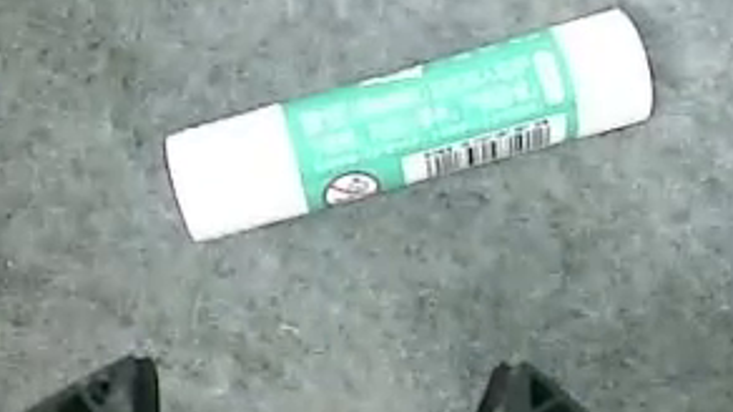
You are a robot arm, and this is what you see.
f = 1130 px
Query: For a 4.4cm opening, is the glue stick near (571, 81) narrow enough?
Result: yes
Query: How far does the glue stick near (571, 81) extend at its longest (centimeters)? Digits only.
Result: 8.3
